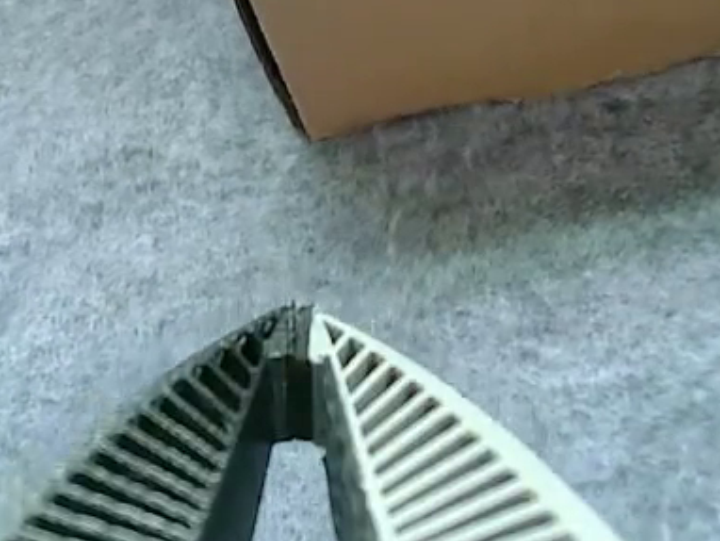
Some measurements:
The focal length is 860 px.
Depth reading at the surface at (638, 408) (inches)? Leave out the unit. 6.3
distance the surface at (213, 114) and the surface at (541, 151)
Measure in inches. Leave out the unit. 3.0
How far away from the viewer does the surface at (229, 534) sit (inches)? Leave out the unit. 3.9
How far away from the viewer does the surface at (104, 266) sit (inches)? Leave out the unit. 7.3
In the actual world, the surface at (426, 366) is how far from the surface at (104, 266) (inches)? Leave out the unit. 2.9
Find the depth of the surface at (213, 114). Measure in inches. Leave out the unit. 7.7
